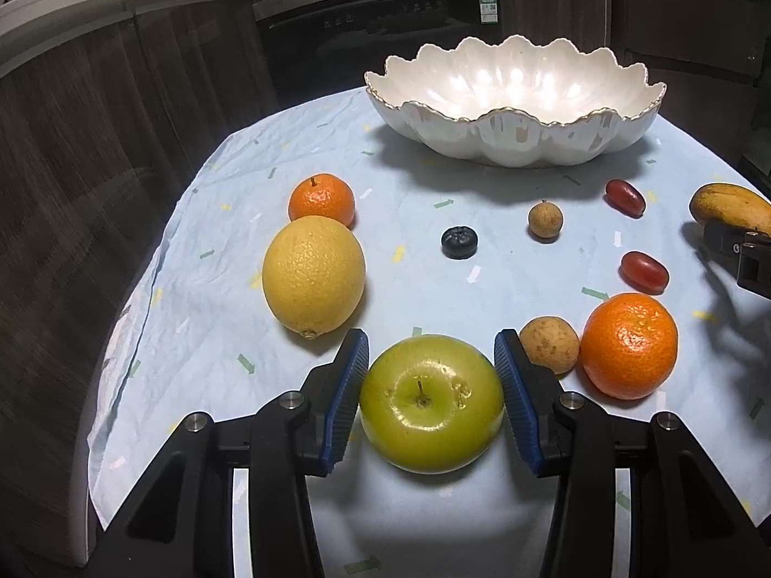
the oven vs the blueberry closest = the blueberry
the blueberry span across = 0.021 meters
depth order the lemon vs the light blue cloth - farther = the light blue cloth
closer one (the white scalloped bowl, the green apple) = the green apple
